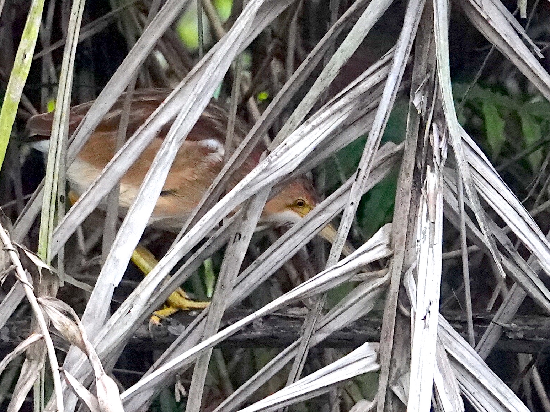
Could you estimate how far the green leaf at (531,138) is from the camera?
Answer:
1.065 m
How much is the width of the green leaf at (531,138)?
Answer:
0.017 m
